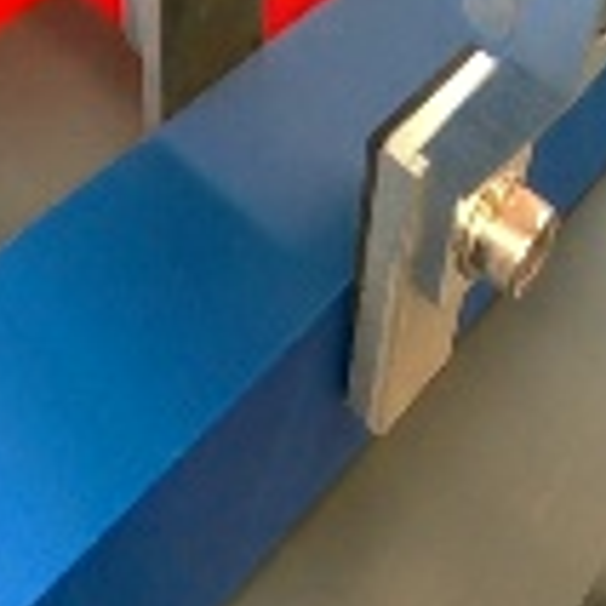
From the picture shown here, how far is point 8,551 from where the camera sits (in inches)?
4.32

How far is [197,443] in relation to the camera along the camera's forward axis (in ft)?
0.41

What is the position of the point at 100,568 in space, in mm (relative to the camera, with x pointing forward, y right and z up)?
(116, -27, -27)

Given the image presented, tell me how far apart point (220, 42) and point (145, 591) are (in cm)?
7.7

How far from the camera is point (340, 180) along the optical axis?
6.10 inches

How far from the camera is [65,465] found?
11.8cm

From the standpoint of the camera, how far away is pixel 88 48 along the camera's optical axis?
217mm

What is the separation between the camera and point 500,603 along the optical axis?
146 millimetres

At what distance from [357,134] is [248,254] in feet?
0.10

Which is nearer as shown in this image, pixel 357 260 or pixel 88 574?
pixel 88 574

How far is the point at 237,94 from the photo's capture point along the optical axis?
165mm

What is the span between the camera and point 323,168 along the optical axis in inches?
6.16

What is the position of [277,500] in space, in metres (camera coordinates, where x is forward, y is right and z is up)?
(0.155, -0.005, -0.026)

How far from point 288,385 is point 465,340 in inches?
2.01

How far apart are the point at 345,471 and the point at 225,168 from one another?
0.146 ft

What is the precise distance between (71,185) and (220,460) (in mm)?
79

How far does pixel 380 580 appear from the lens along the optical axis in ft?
0.48

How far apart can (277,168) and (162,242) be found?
0.079ft

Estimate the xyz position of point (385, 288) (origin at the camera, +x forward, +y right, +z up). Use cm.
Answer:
(13.5, 1.2, 0.1)

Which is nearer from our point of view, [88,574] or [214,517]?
[88,574]
